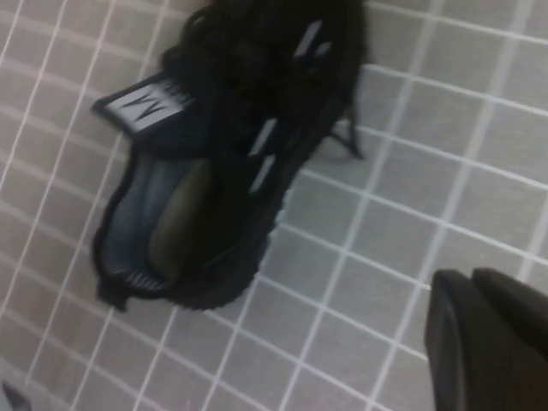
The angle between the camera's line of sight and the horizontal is 69 deg.
